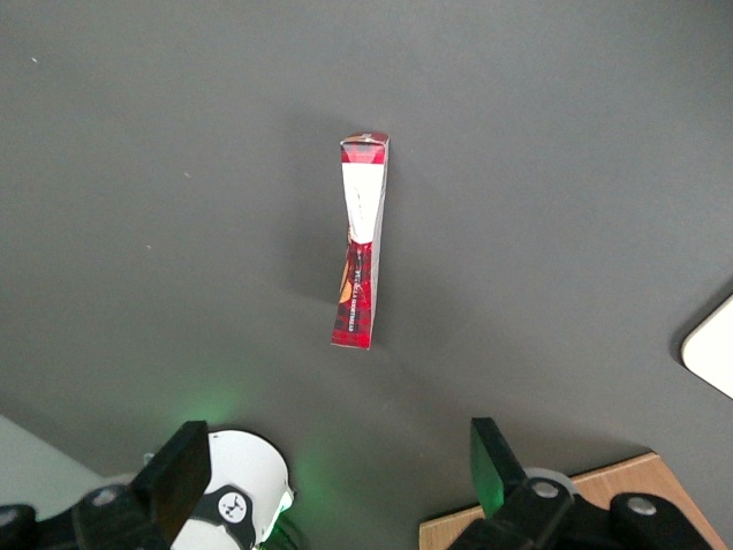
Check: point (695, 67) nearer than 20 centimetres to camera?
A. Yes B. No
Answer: B
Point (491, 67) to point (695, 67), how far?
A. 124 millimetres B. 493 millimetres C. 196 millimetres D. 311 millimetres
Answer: C
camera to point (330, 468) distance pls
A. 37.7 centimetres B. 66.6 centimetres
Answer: B
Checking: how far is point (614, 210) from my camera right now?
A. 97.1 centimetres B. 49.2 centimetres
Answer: B
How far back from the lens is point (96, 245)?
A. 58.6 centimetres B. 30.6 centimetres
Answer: A
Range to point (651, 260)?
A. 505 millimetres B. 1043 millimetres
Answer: A
